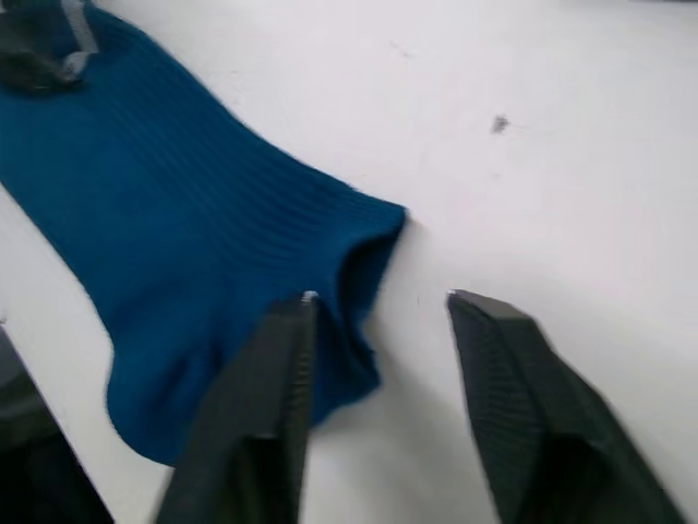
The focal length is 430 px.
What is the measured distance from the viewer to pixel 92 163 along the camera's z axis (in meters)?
0.15

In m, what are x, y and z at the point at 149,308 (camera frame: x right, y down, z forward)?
(-0.059, 0.014, 0.126)

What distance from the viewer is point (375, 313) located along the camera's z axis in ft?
0.39

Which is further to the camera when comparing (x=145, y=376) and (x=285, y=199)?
(x=285, y=199)

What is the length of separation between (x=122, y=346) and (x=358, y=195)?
8.3 cm

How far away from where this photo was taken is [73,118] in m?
0.16

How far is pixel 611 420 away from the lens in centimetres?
6.1

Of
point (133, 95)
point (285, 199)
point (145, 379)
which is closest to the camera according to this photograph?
point (145, 379)

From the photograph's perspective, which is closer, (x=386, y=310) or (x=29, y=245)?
(x=386, y=310)

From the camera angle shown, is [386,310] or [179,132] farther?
[179,132]

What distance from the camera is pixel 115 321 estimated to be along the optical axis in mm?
130

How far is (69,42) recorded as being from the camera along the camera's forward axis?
174mm

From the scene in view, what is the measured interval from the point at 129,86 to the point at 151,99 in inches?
0.50

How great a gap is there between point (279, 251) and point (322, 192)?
2.2 centimetres

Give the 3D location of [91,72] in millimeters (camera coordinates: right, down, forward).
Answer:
(-103, -76, 169)

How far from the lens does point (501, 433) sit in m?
0.07

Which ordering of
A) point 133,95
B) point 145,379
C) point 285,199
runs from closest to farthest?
point 145,379
point 285,199
point 133,95

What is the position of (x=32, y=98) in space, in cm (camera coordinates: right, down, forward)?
(-12.6, -6.5, 16.8)

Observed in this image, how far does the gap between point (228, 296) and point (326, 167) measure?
0.172 feet

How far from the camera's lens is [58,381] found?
0.425ft

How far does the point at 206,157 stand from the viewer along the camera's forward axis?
0.15m

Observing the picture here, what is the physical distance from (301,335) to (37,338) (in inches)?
4.44

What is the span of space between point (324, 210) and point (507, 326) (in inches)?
2.73
